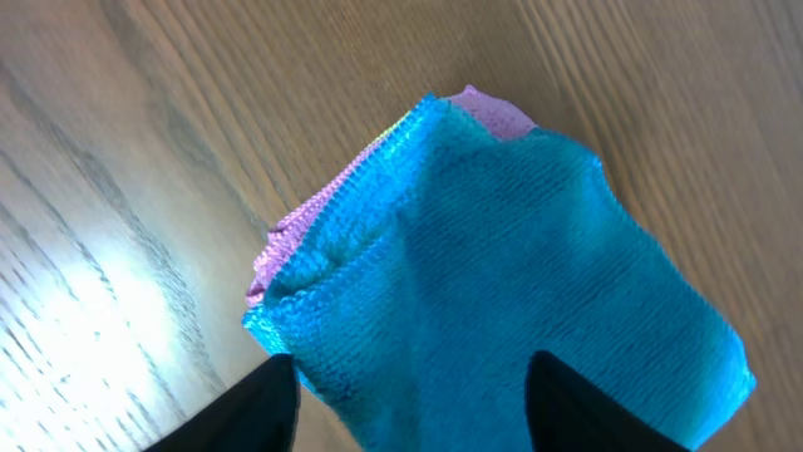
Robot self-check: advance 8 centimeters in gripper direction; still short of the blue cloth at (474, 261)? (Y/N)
N
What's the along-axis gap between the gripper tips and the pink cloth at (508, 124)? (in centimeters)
Around 15.4 centimeters forward.
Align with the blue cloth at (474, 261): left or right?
Right, that's it.
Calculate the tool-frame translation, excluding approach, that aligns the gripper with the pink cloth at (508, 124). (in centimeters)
Go 5.7 centimeters right and 2.4 centimeters up.
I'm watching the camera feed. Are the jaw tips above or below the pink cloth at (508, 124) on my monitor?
In the 2D image, the jaw tips are below the pink cloth at (508, 124).
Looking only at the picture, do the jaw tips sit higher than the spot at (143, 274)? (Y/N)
N.
